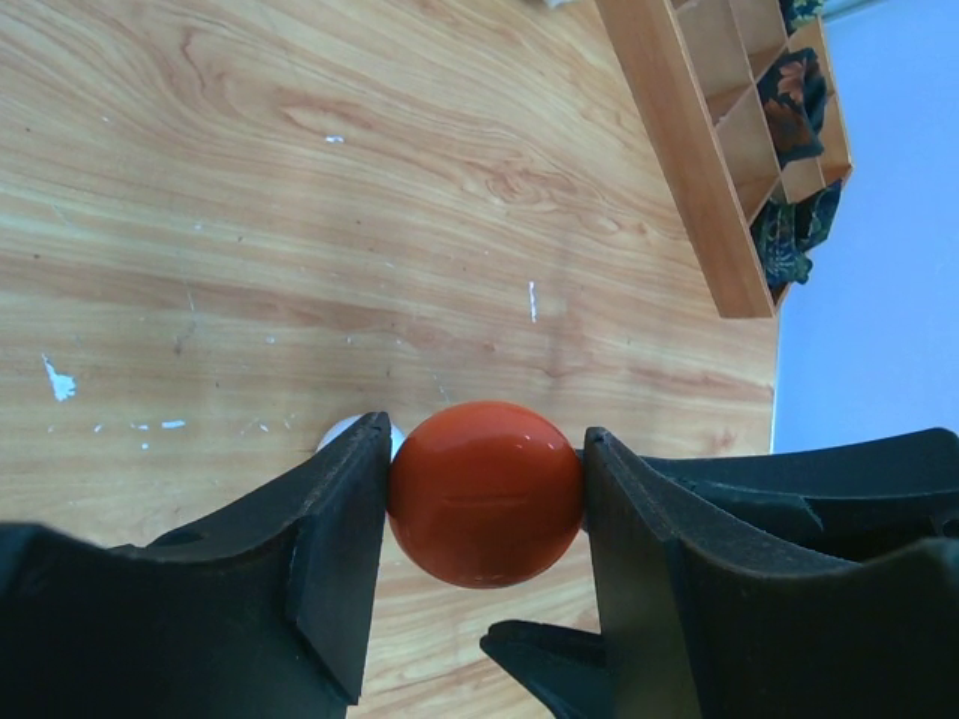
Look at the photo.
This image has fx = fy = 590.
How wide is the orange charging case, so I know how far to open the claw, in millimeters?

46

